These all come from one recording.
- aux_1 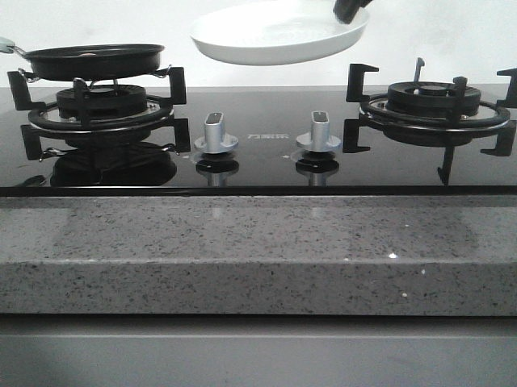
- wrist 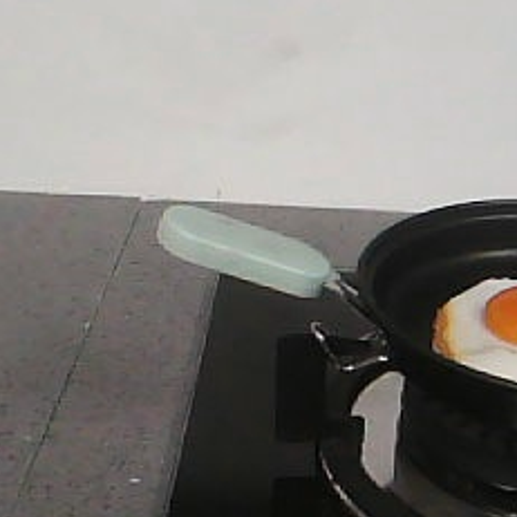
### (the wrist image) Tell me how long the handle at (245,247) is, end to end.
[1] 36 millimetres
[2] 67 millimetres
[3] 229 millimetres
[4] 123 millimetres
2

